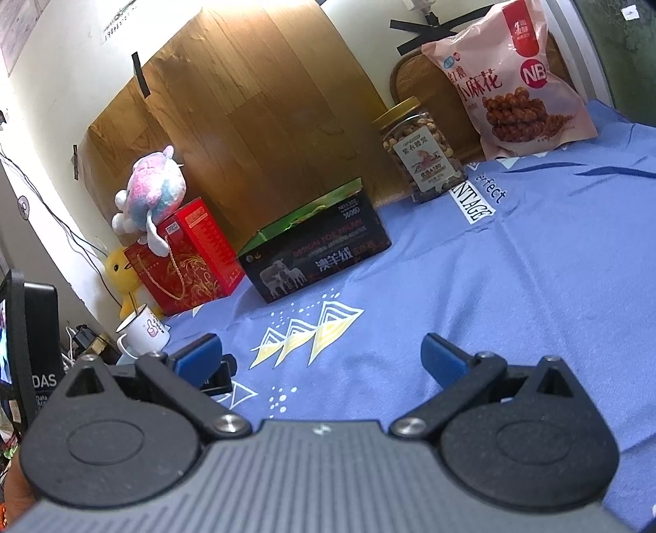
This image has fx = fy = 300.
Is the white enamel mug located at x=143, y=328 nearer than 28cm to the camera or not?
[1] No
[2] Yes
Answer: 1
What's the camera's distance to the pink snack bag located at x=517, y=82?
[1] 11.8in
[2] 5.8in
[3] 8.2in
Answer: 1
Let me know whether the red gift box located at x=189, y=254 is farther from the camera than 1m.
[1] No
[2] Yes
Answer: 1
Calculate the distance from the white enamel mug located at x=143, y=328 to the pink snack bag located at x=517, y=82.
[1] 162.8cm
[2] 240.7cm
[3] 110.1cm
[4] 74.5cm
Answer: 4
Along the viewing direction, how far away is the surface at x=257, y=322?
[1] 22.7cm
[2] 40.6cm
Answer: 2
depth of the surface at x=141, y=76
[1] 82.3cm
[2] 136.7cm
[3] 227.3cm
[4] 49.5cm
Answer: 4
